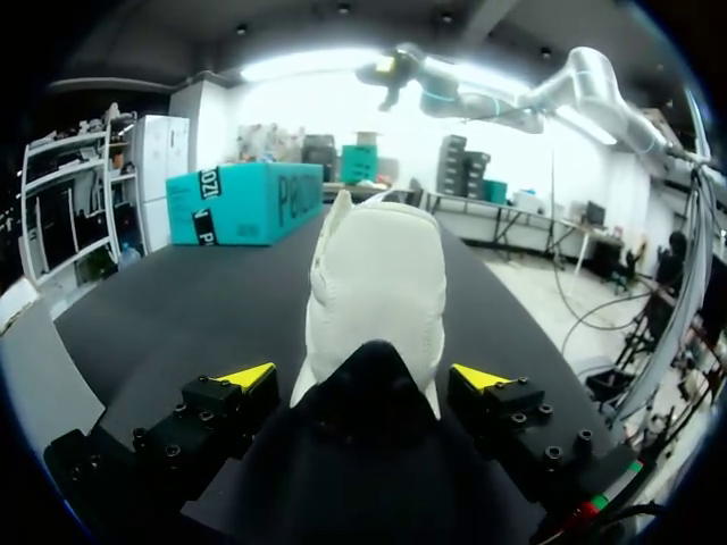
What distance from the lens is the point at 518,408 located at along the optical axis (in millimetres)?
59

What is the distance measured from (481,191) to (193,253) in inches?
112.34

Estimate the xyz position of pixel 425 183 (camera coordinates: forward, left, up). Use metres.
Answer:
(2.870, -0.788, 1.230)

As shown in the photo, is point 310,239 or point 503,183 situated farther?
point 503,183

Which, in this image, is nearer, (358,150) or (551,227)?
(358,150)

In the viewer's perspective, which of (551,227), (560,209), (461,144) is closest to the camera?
(461,144)

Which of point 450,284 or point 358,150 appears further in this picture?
point 358,150

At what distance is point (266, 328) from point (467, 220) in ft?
11.041

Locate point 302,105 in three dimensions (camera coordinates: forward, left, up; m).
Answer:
(2.615, 0.857, 2.404)

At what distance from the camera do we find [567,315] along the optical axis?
164.6 cm

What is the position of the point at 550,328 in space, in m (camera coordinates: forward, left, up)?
(1.476, -1.495, -0.406)

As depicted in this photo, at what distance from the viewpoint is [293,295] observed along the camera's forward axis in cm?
26.5

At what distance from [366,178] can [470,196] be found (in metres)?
1.251

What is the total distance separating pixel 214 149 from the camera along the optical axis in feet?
8.835

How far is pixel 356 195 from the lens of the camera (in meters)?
2.793

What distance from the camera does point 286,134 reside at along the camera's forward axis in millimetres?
2792

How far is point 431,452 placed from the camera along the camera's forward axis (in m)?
0.107

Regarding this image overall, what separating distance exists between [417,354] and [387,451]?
2.78 inches

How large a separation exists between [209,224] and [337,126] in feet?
9.798

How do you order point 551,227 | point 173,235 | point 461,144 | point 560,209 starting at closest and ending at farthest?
point 173,235, point 461,144, point 560,209, point 551,227

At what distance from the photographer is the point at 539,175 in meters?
2.510

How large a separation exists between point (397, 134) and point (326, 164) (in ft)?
3.361

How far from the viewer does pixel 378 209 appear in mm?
82
